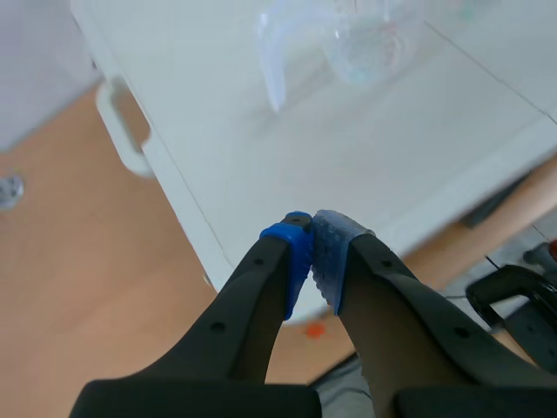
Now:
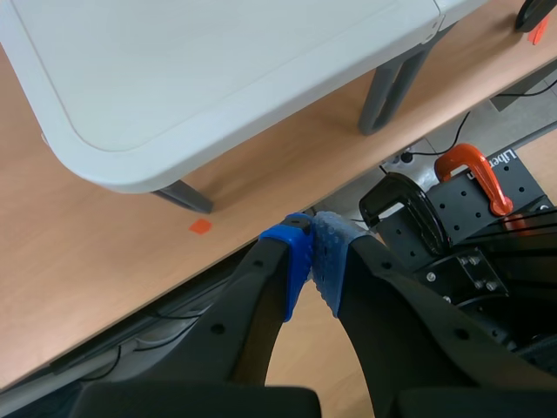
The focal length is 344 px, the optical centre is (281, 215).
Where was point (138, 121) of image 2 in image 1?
hidden
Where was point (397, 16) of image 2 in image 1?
[523, 144]
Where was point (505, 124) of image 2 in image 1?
out of view
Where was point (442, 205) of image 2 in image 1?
out of view
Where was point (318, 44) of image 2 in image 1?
[449, 178]
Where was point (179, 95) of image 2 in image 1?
hidden
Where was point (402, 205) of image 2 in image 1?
[527, 299]
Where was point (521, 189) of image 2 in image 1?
out of view
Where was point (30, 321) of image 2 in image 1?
out of view
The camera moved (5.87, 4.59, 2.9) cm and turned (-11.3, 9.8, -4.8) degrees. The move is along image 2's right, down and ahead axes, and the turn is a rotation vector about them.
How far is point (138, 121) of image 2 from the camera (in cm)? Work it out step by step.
Same point in image 1: hidden, so can't triangulate
Depth by eye ≈ 22.6 cm
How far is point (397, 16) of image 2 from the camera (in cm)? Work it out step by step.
Same point in image 1: (523, 144)
Lens distortion: small
Corrected for the turn = (523, 144) rotated by (11.3, -9.8, 4.8) degrees = (461, 98)
Disparity in y = 98 - 16 = 82 px
Pixels from centre = 98 - 215 = -117 px
Depth = (focal length · move down - pixels from centre · move ahead) / disparity = (344 · 4.59 - (-117) · 2.9) / 82 = (1578.96 - (-339.3)) / 82 = 1918.26 / 82 = 23.4 cm
